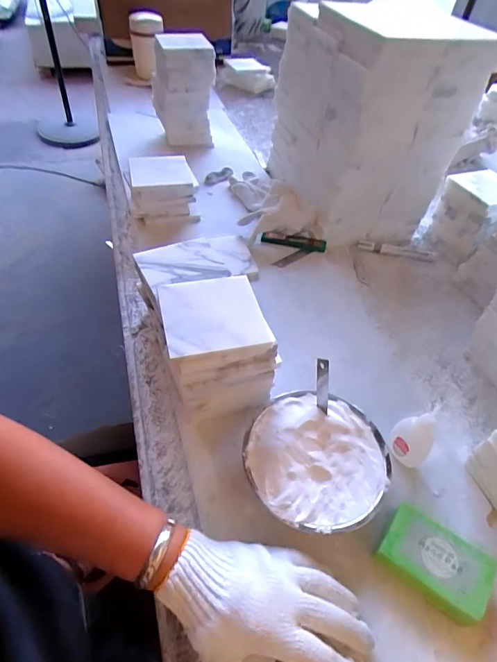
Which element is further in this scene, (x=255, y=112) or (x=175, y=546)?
(x=255, y=112)

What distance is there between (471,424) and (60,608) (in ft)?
1.705

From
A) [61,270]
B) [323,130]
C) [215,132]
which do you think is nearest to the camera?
[323,130]

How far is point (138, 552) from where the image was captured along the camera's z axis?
320 mm

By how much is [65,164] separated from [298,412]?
2.469 meters

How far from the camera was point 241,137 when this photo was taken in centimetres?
105.7

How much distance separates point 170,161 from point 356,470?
60.9 centimetres

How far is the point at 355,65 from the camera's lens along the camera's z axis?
1.866 feet

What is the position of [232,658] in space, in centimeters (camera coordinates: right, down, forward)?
(-1.3, 25.2, 31.2)

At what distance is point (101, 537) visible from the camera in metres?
0.311

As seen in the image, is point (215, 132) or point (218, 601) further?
point (215, 132)

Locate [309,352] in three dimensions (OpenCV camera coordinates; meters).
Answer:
(0.086, 0.030, 0.569)

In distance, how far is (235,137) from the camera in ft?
3.454

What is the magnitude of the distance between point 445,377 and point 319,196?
1.168ft

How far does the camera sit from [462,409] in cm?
53.0

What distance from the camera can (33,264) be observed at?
1935 millimetres

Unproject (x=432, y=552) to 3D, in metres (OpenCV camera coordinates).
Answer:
(0.170, 0.205, 0.377)

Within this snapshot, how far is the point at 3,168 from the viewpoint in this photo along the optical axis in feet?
7.679

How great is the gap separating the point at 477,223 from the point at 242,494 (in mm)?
593

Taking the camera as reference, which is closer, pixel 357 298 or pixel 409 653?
pixel 409 653

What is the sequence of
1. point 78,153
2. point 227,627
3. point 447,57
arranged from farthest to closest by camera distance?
point 78,153, point 447,57, point 227,627

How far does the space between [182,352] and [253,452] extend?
0.415ft

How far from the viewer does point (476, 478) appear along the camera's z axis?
17.44 inches
